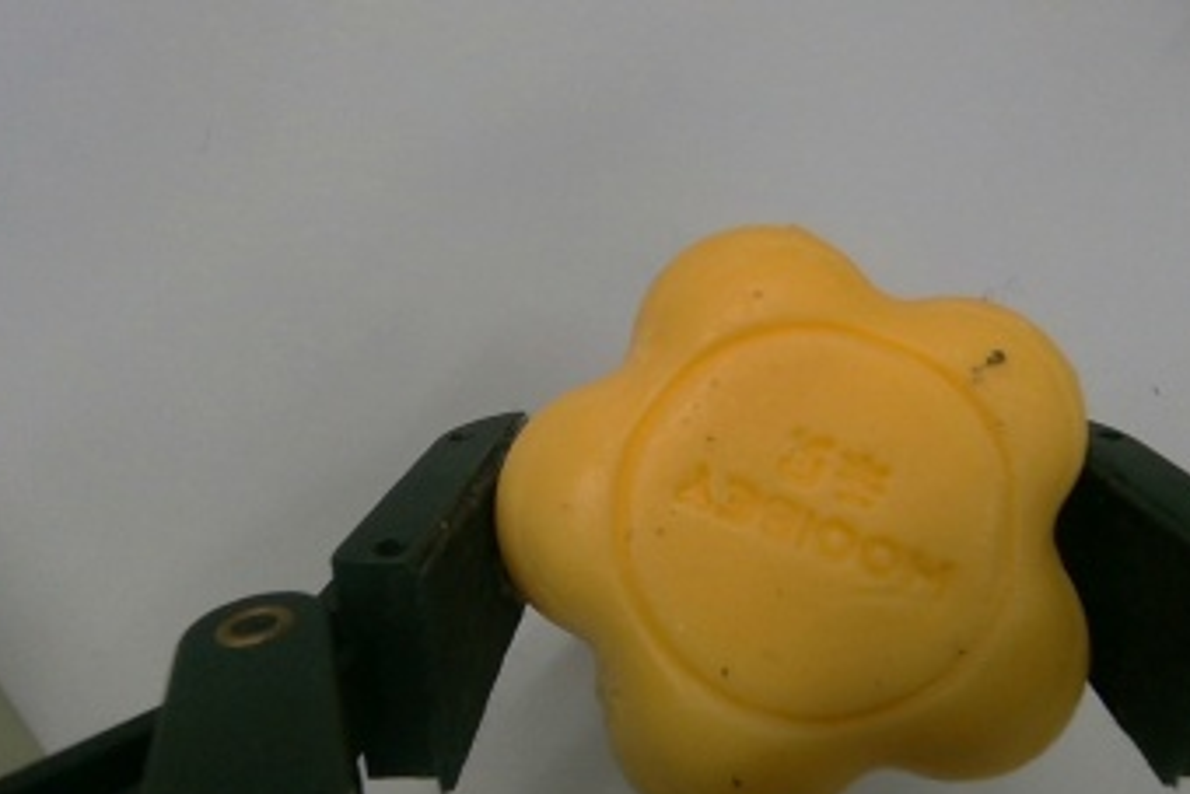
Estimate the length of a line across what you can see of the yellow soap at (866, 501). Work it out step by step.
Physical size ~ 5.6 cm
Opposite edges: (524, 592), (1082, 444)
Size in the image = sqrt((1082 - 524)**2 + (592 - 444)**2) = 577 px
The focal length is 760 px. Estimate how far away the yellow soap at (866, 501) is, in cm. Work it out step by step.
Depth = focal length * physical size / size in the image = 760 * 5.6 / 577 = 7.4 cm
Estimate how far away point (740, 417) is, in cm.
6.9
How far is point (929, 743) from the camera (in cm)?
7.0
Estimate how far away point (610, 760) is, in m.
0.132
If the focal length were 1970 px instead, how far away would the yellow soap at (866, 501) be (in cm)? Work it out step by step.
Depth = focal length * physical size / size in the image = 1970 * 5.6 / 577 = 19.1 cm
